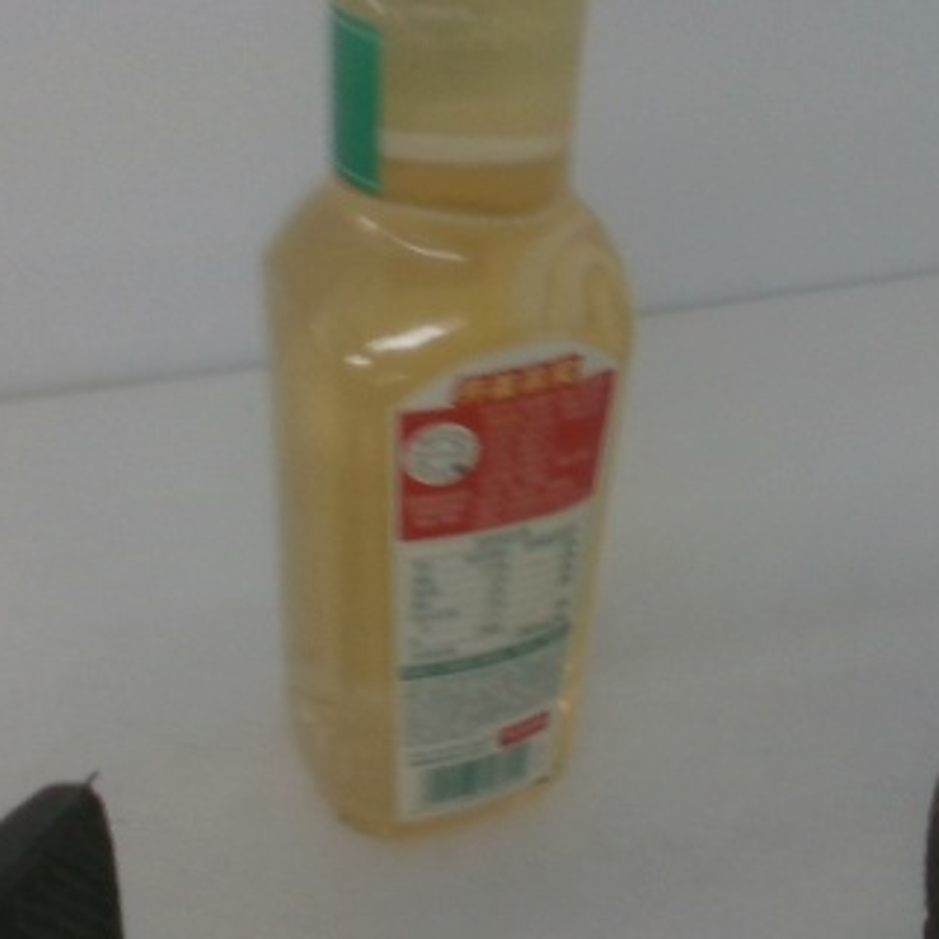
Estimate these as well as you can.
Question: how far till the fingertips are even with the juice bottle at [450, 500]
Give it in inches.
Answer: 4.6 in

